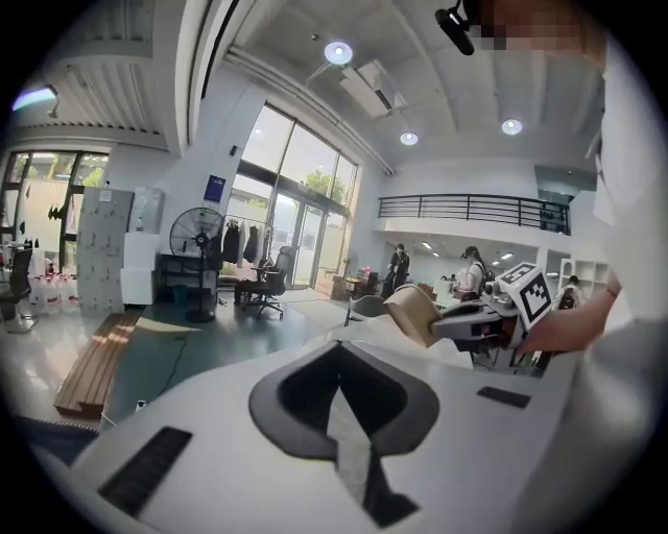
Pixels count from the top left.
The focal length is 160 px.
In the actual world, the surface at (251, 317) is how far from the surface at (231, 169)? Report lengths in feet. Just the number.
8.7
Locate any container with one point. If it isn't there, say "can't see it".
(412, 313)
